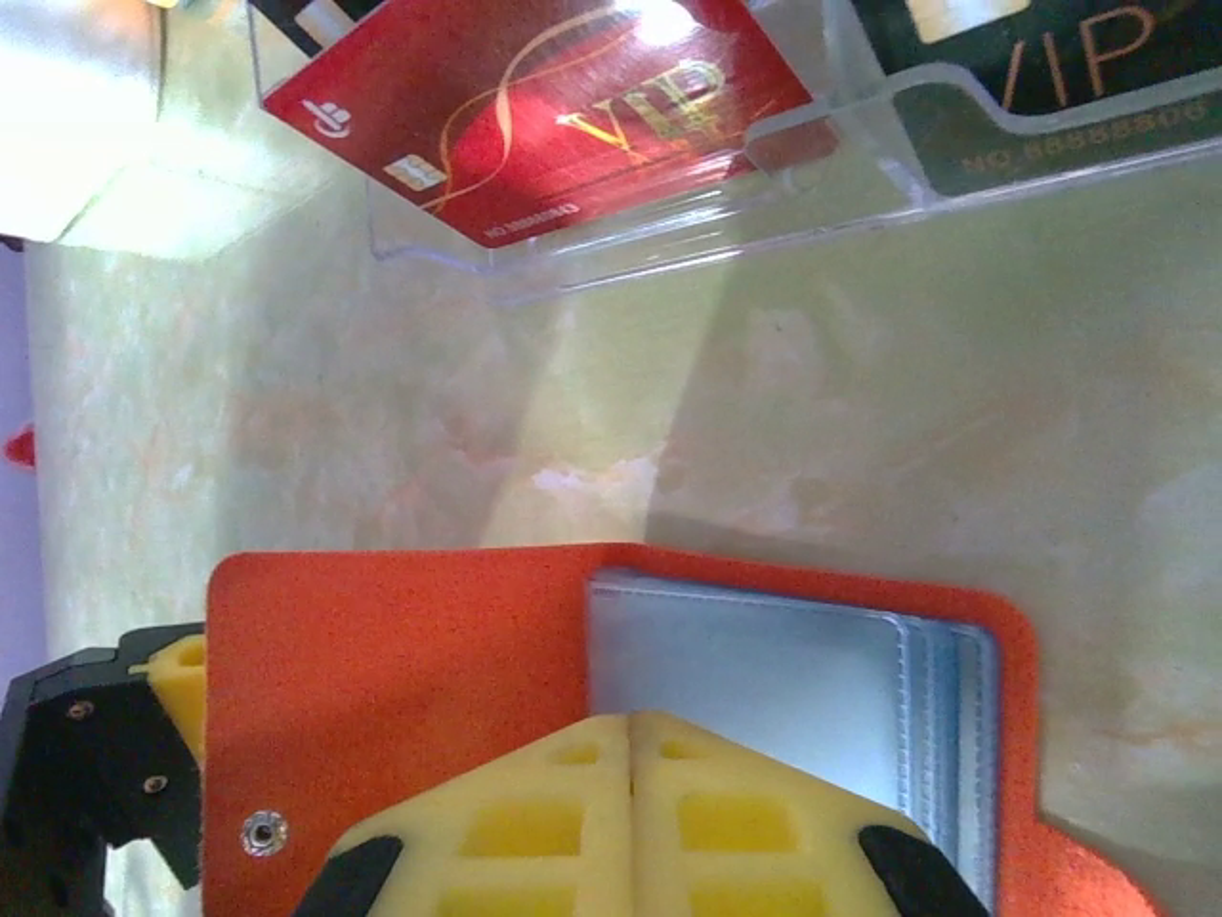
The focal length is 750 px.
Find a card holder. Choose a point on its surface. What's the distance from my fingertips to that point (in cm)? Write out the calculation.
Where the fingertips would meet: pixel (630, 751), depth ≈ 9.3 cm
Card holder: pixel (875, 702), depth ≈ 11.0 cm
Forward = object depth − fingertip depth = 11.0 − 9.3 = 1.7 cm
Right of the fingertips ≈ 3.7 cm
Down from the fingertips ≈ -0.1 cm
Total distance = √(forward² + right² + down²) = √(1.7² + 3.7² + (-0.1)²) = 4.1 cm
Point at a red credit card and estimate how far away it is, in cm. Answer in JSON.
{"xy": [524, 119], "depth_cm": 12.0}
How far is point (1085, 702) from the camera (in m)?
0.095
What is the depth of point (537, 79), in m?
0.110
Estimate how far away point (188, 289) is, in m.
0.307
